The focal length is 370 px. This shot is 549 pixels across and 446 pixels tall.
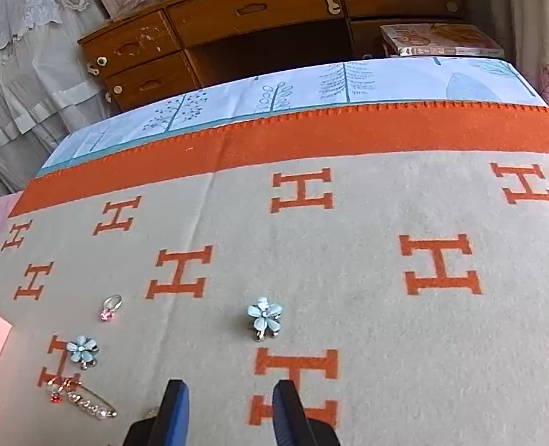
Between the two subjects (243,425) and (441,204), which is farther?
(441,204)

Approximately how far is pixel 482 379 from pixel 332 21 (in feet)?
3.475

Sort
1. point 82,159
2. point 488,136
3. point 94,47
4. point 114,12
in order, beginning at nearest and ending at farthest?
point 488,136, point 82,159, point 94,47, point 114,12

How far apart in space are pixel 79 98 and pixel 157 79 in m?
0.314

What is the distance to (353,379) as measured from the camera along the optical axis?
171 mm

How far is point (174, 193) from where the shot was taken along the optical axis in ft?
1.044

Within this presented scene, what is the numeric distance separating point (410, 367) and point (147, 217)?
0.240 metres

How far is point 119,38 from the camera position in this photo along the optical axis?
3.289 feet

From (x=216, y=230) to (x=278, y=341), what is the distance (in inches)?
4.16

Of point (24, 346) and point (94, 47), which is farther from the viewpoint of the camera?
point (94, 47)

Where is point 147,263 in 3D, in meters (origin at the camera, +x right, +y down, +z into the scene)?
(-0.096, 0.029, 0.266)

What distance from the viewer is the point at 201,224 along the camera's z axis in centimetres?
27.9

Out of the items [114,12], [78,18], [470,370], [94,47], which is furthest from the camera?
[114,12]

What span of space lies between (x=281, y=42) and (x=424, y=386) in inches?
43.45

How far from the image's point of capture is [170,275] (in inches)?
9.90

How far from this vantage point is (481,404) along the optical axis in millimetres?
143

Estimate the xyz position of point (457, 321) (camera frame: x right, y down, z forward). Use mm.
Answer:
(101, 48, 177)

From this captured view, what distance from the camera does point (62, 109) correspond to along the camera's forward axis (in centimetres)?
112.2

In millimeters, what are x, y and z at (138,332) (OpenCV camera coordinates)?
(-91, 71, 224)

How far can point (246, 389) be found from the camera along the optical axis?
0.180 metres

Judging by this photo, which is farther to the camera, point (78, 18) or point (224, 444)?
point (78, 18)

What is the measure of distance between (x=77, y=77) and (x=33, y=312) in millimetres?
1183

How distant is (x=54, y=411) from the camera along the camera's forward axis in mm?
194
